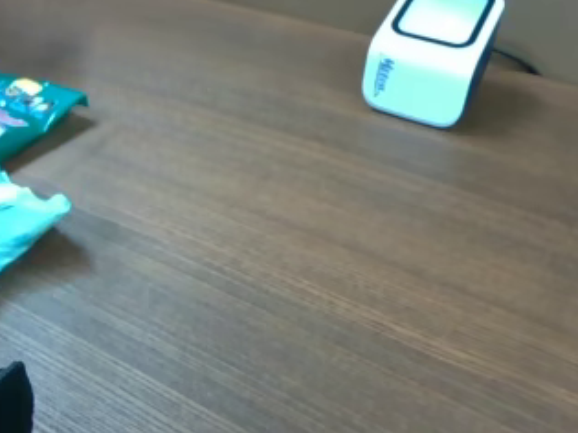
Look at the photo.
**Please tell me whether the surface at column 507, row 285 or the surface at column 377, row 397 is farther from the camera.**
The surface at column 507, row 285.

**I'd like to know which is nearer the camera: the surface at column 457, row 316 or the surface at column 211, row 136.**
The surface at column 457, row 316.

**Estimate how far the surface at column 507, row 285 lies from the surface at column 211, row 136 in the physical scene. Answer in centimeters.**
24.7 centimeters.

